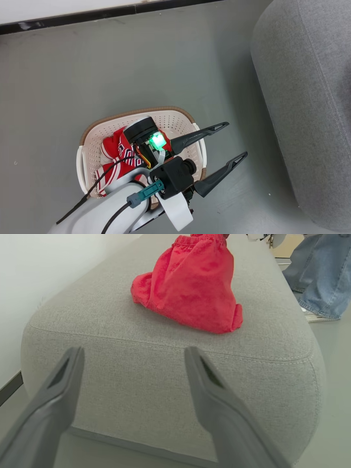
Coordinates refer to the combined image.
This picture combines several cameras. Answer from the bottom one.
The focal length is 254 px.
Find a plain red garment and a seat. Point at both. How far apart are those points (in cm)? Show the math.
Plain red garment: at (194, 283), depth ≈ 39.1 cm
Seat: at (171, 361), depth ≈ 41.4 cm
Gap across the image ≈ 12.6 cm
Depth gap = 41.4 - 39.1 = 2.3 cm
Straight-line distance = sqrt(gap across the image^2 + depth gap^2) = sqrt(12.6^2 + 2.3^2) = 12.8 cm
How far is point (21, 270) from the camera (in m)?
0.797
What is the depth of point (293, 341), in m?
0.395
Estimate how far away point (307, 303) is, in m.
1.111
